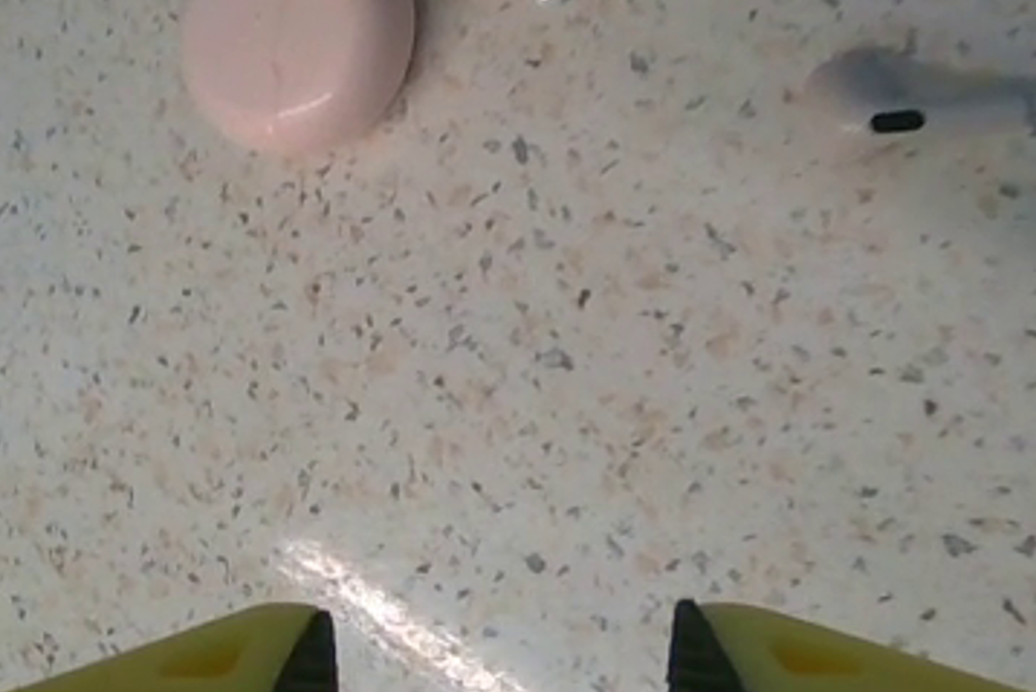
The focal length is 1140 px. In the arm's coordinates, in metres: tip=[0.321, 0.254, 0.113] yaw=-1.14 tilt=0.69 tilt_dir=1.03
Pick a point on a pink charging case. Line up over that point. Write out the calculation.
Pink charging case: at (299, 24)
Going straight down, the gripper lands at: (765, 496)
Offset right in the picture ~ -0.077 m
Offset up in the picture ~ 0.085 m
Picture right, in the arm's axes = (cos(yaw), sin(yaw)) = (cos(-1.14), sin(-1.14)) = (0.418, -0.909)
Picture up, in the arm's axes = (-sin(yaw), cos(yaw)) = (0.909, 0.418)
Move = offset right * picture right + offset up * picture up = -0.077 * (0.418, -0.909) + 0.085 * (0.909, 0.418) = (0.045, 0.106) m
Goal = tip + move = (0.321, 0.254) + (0.045, 0.106) = (0.366, 0.360) m
Distance to move = sqrt(0.045**2 + 0.106**2) = 0.115 m
Lined up before the move (within 0.02 m)? 0.115 >= 0.02, so no
